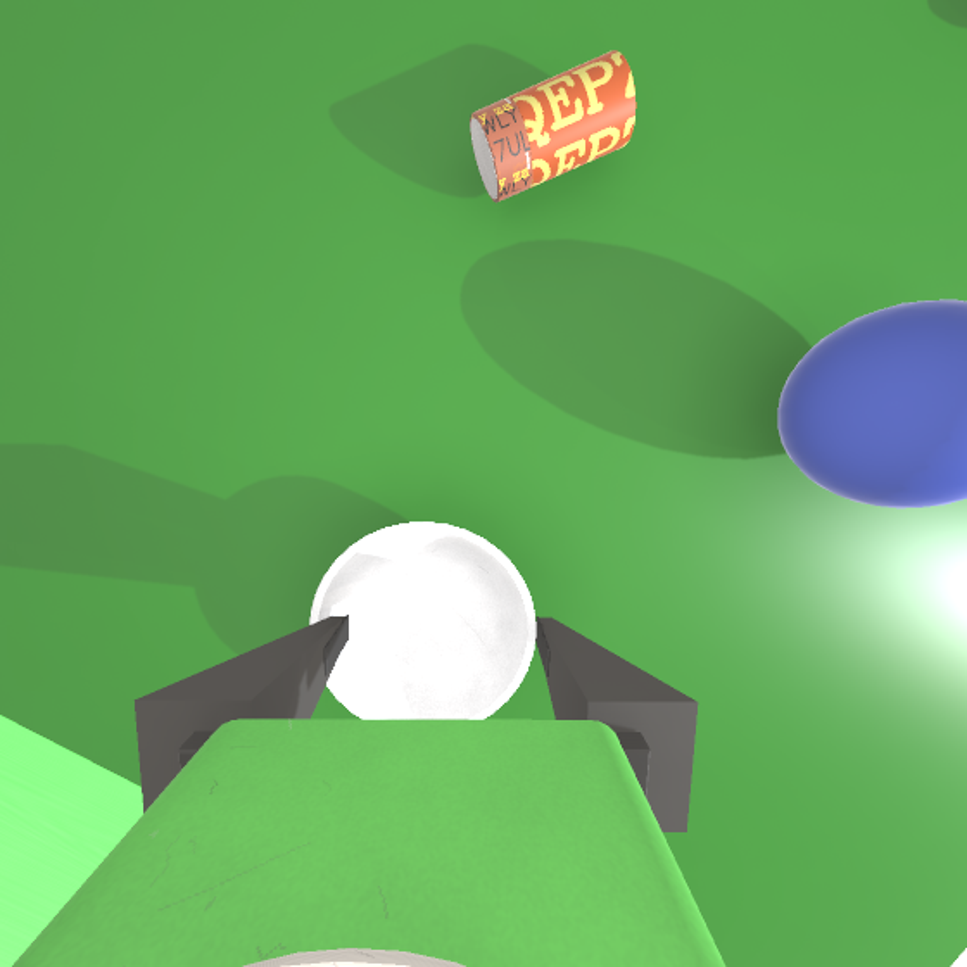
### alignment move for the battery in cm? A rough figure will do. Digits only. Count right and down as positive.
(+4, -17)

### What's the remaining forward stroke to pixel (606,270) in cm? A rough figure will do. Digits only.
2

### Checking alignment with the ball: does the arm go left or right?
right

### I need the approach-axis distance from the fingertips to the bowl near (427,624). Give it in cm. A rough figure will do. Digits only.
2

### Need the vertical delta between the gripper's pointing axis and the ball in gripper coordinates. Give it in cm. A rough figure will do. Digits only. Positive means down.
-8

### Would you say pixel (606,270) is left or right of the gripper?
right

